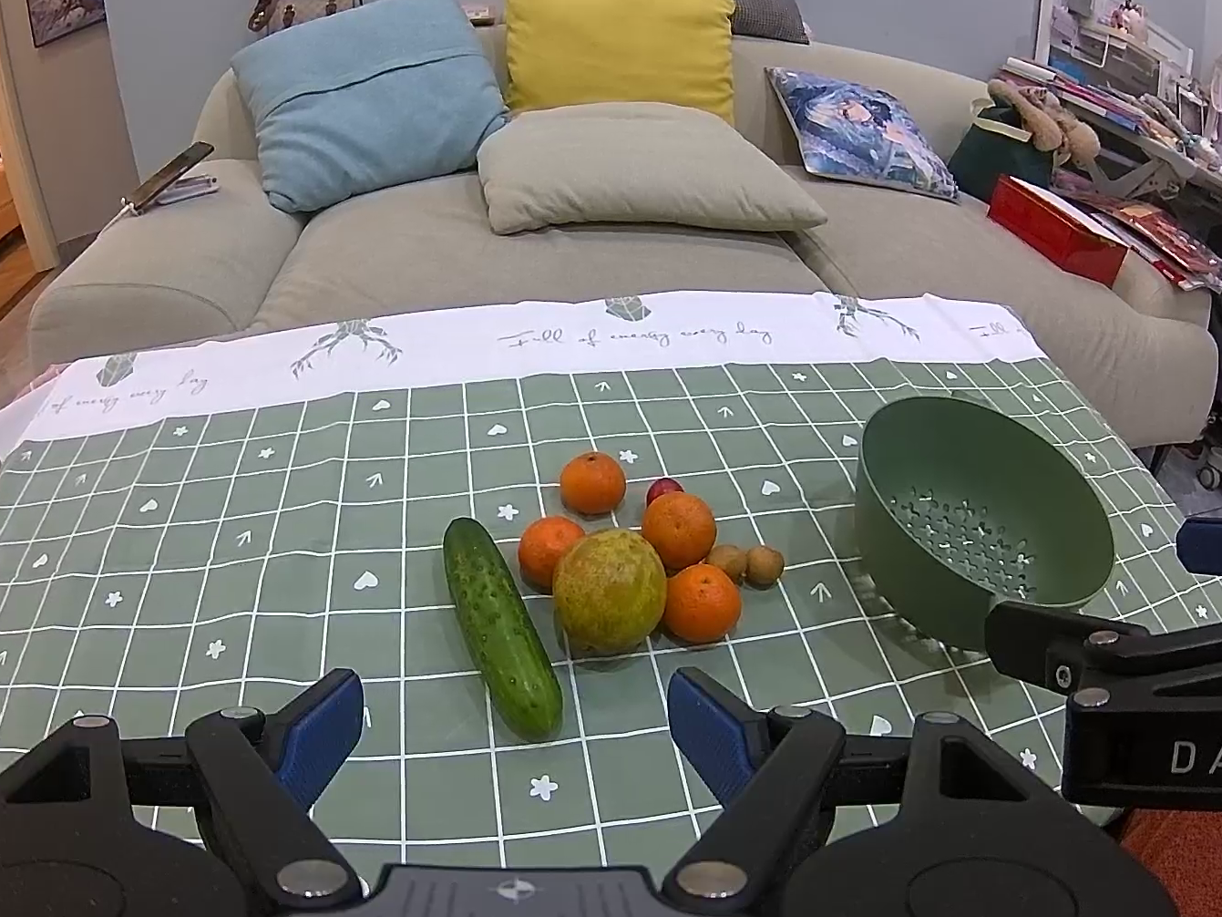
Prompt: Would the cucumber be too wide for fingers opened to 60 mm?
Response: No

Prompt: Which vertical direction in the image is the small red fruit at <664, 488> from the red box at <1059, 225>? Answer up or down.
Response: Down

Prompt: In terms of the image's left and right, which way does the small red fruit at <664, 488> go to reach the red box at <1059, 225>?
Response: Right

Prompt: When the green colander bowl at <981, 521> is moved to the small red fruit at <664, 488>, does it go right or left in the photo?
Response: Left

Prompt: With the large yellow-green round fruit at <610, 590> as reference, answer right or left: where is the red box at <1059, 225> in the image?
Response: Right

